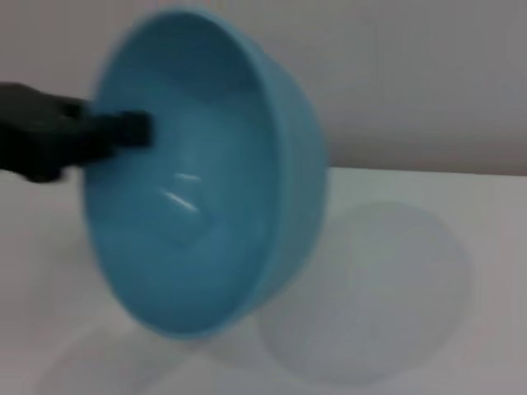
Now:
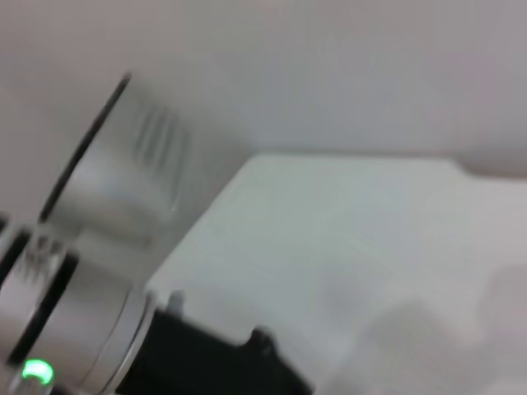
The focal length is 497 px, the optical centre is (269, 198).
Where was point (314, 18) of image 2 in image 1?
out of view
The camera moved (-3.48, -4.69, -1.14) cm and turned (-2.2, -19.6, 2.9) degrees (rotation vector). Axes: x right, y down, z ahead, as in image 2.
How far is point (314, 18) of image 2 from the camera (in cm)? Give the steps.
Same point in image 1: out of view, so can't triangulate
Depth by eye ≈ 51.6 cm
